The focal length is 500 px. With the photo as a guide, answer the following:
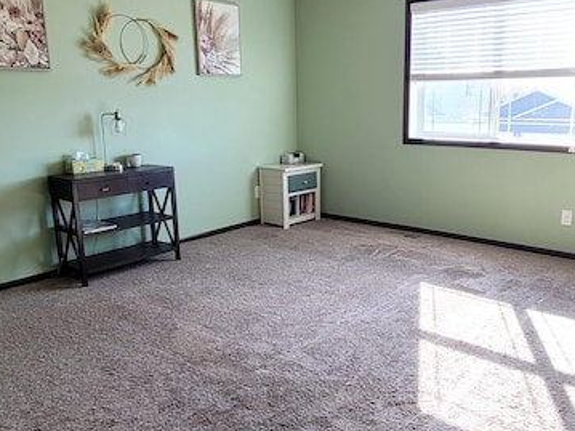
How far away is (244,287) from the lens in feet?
11.9

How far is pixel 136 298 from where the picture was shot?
350cm

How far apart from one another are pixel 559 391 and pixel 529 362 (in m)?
0.26

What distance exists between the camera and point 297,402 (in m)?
2.21

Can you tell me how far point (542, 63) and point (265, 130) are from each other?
9.08ft

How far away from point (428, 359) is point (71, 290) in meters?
2.53

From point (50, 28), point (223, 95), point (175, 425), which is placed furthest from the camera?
point (223, 95)

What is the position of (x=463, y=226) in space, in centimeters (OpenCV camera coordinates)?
(164, 10, 452)

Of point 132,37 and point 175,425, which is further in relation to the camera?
point 132,37

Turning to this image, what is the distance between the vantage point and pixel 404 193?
489 centimetres

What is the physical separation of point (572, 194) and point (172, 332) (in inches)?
124

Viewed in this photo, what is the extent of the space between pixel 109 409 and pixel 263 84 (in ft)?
12.4

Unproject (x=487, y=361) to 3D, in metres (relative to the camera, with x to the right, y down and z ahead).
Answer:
(1.01, 0.73, 2.43)

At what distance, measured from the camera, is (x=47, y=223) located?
3.97 meters

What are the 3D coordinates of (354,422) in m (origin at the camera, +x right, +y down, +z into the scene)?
(0.28, 0.84, 2.04)

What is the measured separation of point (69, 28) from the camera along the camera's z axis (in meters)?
3.86

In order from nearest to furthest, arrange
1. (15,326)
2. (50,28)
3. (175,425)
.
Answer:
(175,425) → (15,326) → (50,28)

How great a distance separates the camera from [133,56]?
4.25 m

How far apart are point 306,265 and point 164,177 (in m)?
1.34

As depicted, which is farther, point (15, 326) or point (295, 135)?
point (295, 135)

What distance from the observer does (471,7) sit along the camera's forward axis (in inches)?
162

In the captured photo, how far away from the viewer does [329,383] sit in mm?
2336

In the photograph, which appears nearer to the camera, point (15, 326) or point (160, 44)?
point (15, 326)
